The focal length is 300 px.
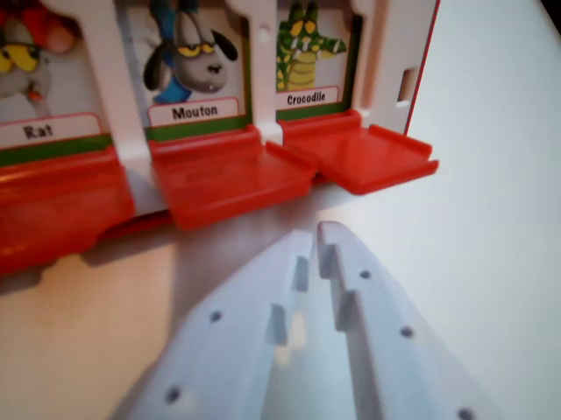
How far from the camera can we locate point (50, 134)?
0.06 meters

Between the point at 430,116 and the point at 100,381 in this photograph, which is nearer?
the point at 100,381

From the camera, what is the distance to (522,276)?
0.397 feet

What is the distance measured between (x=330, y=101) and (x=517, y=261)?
0.10 metres

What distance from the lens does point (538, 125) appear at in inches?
6.01

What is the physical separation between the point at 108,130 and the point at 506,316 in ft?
0.47

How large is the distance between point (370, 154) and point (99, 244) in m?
0.07

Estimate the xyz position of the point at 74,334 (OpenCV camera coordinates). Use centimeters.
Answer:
(-4.8, 3.1, 6.9)

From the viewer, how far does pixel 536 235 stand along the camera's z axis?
0.13 metres

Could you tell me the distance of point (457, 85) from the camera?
140 millimetres

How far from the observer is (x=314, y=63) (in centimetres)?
8.1

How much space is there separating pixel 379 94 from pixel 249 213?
0.166 feet

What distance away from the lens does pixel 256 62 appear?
0.07m

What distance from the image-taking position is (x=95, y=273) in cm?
7.4

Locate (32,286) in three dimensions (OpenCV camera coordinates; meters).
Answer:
(-0.057, 0.020, 0.069)

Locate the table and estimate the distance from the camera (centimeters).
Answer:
(491, 219), 12.4 centimeters

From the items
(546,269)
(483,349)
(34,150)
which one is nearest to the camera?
(34,150)

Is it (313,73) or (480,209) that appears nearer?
(313,73)
